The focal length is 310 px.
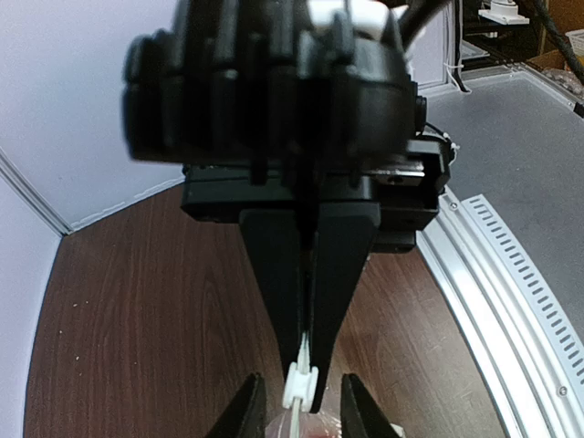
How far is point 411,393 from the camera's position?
0.864 ft

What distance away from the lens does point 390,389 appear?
27.3cm

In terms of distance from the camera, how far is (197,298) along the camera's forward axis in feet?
1.311

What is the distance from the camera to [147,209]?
1.833 ft

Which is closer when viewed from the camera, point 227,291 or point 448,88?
point 227,291

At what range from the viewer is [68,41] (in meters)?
0.366

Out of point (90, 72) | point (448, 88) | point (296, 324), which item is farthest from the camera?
point (448, 88)

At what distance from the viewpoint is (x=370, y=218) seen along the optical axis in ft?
0.312

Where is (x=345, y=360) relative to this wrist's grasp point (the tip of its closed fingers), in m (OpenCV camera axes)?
(0.047, 0.088, 0.211)

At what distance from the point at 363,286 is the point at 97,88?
568 mm

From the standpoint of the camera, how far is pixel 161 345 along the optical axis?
1.194 ft

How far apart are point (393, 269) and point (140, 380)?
1.180 feet

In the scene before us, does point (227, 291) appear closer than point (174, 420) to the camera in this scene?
No

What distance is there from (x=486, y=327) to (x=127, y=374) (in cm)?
45.6

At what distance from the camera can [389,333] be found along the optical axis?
31.1cm

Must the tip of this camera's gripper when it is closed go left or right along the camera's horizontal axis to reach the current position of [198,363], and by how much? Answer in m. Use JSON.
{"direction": "left", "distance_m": 0.126}

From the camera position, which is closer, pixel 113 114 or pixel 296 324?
pixel 296 324

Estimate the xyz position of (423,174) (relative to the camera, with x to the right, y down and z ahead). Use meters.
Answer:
(0.045, -0.020, 0.105)

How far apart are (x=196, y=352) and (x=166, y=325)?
0.225 ft

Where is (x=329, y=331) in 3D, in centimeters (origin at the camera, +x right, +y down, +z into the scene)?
(1.0, 3.5, 10.0)

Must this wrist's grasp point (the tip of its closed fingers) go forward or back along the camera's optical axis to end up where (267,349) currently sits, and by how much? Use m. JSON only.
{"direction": "forward", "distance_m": 0.240}

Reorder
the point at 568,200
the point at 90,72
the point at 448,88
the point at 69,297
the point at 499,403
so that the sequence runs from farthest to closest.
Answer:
the point at 448,88, the point at 69,297, the point at 90,72, the point at 568,200, the point at 499,403

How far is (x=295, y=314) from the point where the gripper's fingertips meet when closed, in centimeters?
2.5

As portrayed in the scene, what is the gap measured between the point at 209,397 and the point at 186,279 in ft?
0.584

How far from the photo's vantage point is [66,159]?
525mm

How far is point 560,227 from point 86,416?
2.358 ft

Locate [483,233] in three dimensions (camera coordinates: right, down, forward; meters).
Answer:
(0.238, 0.006, 0.351)
